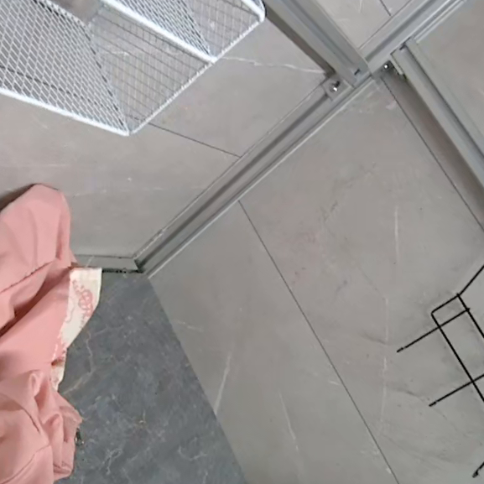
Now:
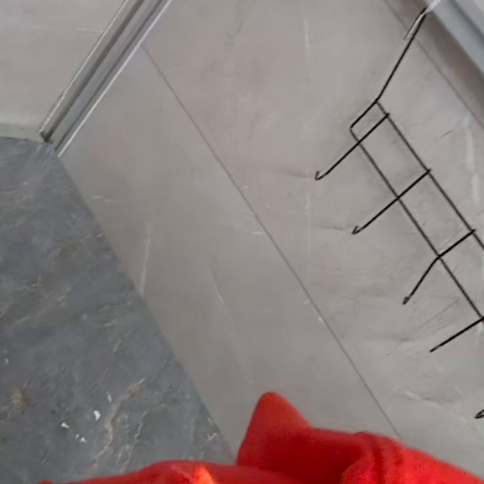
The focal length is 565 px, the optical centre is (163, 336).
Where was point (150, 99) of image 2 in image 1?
[242, 248]
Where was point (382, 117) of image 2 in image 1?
[462, 310]
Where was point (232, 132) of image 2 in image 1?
[319, 293]
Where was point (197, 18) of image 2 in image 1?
[295, 190]
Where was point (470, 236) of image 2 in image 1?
out of view
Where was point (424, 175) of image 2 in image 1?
out of view
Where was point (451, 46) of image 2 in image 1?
out of view
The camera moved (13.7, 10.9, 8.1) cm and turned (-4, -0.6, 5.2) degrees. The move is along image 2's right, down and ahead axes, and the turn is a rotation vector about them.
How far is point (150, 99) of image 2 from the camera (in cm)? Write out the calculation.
Same point in image 1: (242, 248)
Lens distortion: small, but non-square pixels can throw off triangulation
Depth by eye ≈ 79.0 cm
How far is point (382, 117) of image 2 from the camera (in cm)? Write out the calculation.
Same point in image 1: (462, 310)
Lens distortion: small, but non-square pixels can throw off triangulation
Depth by eye ≈ 62.2 cm
